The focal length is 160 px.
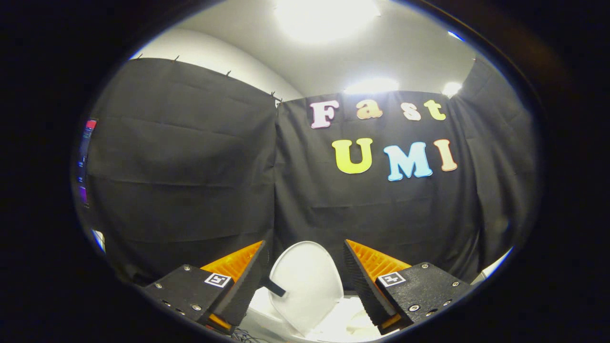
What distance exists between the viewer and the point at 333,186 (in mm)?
1138

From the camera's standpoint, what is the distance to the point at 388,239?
0.916 m

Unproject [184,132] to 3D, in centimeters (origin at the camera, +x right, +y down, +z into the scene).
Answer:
(-70.5, -29.6, 63.0)

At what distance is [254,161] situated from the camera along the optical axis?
3.532 ft

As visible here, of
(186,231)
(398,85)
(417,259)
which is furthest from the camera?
(398,85)

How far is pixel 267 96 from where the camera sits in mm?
1409

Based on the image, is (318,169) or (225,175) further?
(318,169)

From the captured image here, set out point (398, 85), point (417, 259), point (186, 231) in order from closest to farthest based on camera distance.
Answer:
point (186, 231)
point (417, 259)
point (398, 85)

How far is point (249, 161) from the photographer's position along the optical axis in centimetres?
103.1

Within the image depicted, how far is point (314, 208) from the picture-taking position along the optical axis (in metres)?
1.116

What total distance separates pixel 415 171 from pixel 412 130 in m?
0.426

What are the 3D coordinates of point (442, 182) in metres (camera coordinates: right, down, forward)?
(1.006, 0.040, 0.873)

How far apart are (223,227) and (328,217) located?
0.702m

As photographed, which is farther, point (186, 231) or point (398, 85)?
point (398, 85)

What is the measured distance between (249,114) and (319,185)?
35.13 inches

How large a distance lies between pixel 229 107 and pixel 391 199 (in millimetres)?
1423

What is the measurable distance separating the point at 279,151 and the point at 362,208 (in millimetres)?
843

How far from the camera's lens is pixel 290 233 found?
1.070 meters

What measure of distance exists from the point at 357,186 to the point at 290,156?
581mm

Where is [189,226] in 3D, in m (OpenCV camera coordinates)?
(-0.601, 0.281, 0.576)

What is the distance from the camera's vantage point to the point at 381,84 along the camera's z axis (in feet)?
8.353

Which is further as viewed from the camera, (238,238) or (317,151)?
(317,151)

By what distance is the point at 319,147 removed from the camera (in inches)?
49.11
